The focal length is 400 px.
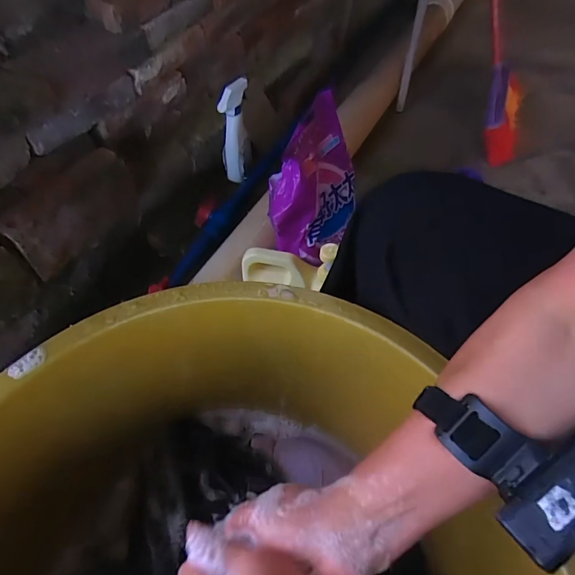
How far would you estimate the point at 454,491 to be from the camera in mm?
248

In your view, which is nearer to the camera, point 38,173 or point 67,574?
point 67,574

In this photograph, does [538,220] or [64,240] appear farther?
[64,240]

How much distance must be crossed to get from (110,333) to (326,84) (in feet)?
3.404

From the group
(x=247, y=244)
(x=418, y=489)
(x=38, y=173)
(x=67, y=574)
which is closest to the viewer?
(x=418, y=489)

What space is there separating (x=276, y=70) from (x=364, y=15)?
50.0cm

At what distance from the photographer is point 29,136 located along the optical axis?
24.27 inches

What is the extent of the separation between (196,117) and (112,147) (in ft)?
0.821

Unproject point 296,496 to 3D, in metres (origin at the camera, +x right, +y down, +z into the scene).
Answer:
(0.006, 0.145, 0.276)

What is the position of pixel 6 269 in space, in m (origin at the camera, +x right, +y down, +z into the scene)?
(-0.396, -0.025, 0.562)

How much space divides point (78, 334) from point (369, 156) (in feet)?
2.947

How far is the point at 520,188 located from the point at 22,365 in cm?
108.5

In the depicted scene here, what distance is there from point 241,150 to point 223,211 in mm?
144

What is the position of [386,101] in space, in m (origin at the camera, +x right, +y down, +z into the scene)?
(0.270, -0.509, 1.086)

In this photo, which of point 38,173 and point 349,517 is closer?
point 349,517

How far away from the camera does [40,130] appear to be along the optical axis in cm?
62.6

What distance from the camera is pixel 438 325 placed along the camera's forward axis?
34.6 centimetres

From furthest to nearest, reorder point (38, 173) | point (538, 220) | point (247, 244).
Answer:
1. point (247, 244)
2. point (38, 173)
3. point (538, 220)

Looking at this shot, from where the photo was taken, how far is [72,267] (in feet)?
2.234

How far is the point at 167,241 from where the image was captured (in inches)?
31.01

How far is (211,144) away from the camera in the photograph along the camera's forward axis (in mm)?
909

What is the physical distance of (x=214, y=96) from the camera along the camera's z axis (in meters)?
0.950

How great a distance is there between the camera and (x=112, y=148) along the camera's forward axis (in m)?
0.743
